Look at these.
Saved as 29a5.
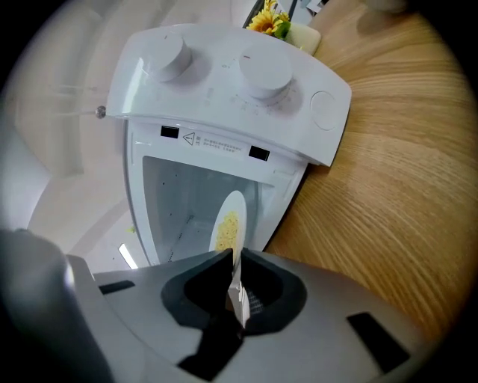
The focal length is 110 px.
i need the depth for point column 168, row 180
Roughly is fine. 0.24 m
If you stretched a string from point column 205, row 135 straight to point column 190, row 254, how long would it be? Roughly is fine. 0.33 m
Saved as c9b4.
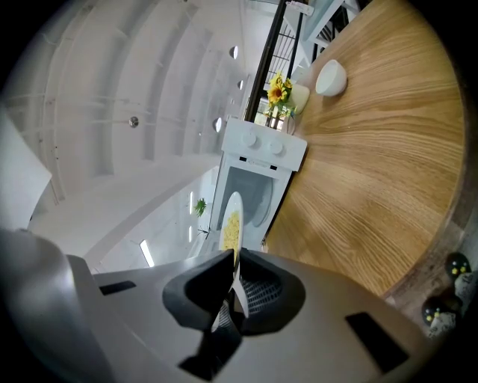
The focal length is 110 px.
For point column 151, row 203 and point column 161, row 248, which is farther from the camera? Point column 161, row 248
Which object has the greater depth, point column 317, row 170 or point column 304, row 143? Point column 304, row 143
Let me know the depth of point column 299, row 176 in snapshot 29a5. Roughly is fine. 0.13 m
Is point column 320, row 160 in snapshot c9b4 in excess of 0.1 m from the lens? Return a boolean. True
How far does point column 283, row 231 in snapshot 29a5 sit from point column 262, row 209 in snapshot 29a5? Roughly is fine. 0.06 m
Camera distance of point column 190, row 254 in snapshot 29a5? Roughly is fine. 0.30 m
